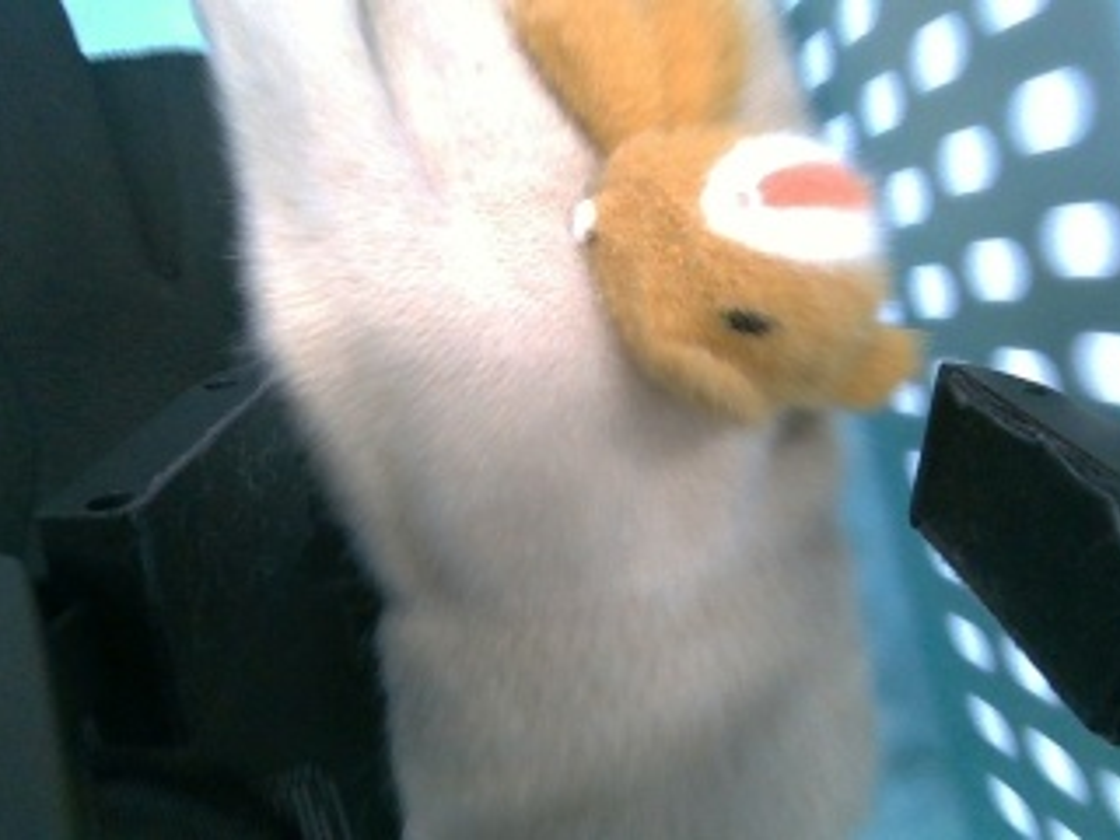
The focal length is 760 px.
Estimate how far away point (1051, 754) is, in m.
0.104
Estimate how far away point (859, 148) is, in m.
0.119
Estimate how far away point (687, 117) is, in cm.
11.3
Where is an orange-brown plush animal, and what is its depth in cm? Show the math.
Pixel: (729, 232)
Edges: (582, 239), (839, 157)
Span in pixels = sqrt((839 - 582)**2 + (239 - 157)**2) = 270 px
Physical span ~ 3.6 cm
Distance = focal length * physical span / span in pixels = 760 * 3.6 / 270 = 10.1 cm
